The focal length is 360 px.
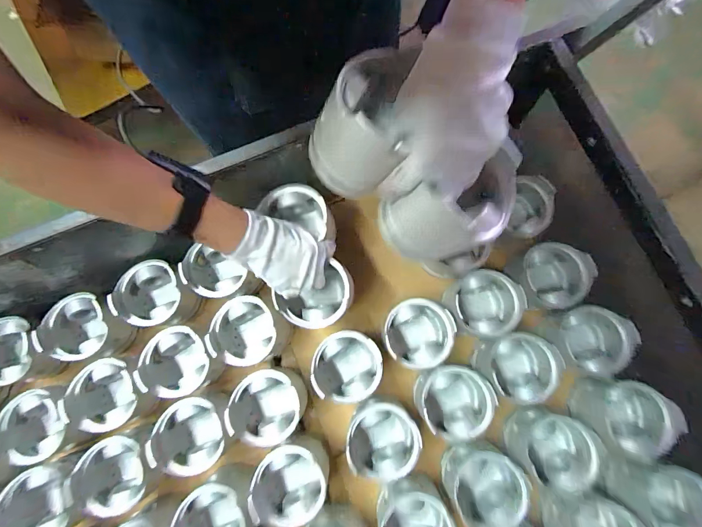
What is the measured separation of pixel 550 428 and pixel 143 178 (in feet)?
2.035

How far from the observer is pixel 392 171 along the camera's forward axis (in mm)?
327

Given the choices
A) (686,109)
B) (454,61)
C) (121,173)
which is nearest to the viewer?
(454,61)

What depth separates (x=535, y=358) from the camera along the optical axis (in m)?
0.582

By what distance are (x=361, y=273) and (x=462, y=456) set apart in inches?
13.13

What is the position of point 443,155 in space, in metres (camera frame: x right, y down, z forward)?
(0.077, -0.090, 0.298)

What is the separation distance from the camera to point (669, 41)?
1.547m

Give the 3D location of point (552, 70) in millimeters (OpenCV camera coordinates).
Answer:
(278, -267, 492)

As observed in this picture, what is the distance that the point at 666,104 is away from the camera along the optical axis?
5.113 feet

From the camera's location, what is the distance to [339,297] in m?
0.551

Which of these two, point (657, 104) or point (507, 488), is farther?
point (657, 104)

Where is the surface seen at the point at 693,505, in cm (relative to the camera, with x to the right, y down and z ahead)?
(49.7, 35.1, 51.7)

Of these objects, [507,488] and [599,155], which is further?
[507,488]

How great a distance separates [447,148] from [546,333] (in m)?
0.444

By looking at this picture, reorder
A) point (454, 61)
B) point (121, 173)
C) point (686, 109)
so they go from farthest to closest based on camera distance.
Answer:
point (686, 109)
point (121, 173)
point (454, 61)

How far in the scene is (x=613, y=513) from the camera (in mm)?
522

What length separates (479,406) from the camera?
21.41 inches

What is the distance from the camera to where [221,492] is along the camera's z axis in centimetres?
51.5

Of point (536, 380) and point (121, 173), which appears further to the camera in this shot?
point (536, 380)

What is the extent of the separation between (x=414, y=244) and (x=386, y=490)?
392 millimetres

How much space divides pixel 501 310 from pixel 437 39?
454 mm

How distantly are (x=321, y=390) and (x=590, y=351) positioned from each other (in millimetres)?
448

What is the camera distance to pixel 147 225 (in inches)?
13.11
